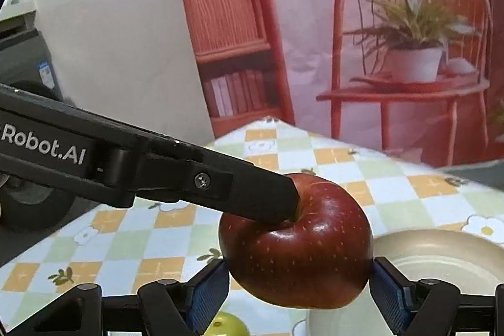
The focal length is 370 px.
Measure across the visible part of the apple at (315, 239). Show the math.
Physical size ≈ 5.3 cm
Edges: (240, 285), (363, 212)
Apparent size = sqrt((363 - 240)^2 + (285 - 212)^2) = 143 px
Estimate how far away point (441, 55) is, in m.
0.83
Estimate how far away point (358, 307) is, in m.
0.30
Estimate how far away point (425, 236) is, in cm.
33.4
